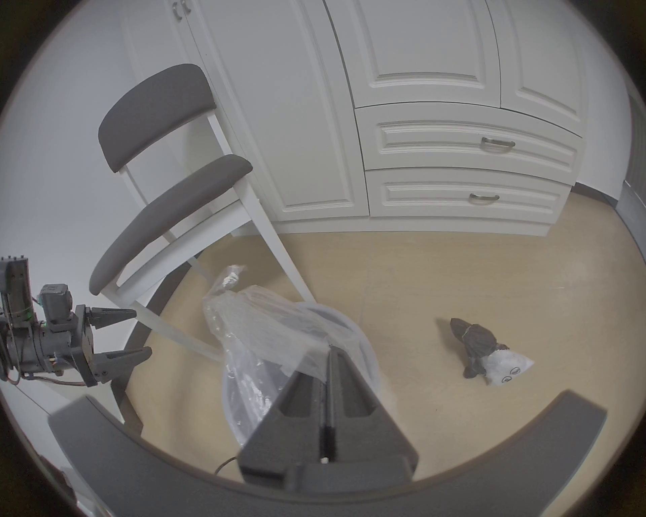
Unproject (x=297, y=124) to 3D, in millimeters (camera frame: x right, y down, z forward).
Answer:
(-75, -395, 431)

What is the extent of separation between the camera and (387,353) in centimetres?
38.7

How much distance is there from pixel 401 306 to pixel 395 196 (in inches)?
13.81

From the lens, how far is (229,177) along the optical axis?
8.14 inches

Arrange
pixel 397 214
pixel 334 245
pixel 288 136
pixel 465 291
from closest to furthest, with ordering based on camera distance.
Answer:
1. pixel 465 291
2. pixel 288 136
3. pixel 397 214
4. pixel 334 245

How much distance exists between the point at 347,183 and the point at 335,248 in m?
0.248

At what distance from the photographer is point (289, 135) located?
46.4 cm

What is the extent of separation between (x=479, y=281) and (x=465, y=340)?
0.856 ft

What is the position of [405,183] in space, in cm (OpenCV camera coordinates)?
(26.0, -23.6, 49.4)

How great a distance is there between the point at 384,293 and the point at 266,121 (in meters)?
0.639

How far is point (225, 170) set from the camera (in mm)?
212

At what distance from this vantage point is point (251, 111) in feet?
1.362

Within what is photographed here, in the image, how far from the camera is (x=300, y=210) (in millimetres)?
689

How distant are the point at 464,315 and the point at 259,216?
1.797 feet

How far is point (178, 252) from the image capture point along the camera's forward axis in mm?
236

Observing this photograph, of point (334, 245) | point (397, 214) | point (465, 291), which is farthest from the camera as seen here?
point (334, 245)

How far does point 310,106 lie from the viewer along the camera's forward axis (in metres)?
0.385

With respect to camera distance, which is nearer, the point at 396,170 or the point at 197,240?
the point at 197,240

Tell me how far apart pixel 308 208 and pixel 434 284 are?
523mm

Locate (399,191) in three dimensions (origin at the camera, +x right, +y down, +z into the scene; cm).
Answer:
(24.9, -22.1, 51.7)

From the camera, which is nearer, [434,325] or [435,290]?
[434,325]

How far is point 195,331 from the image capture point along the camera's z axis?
1.907 ft
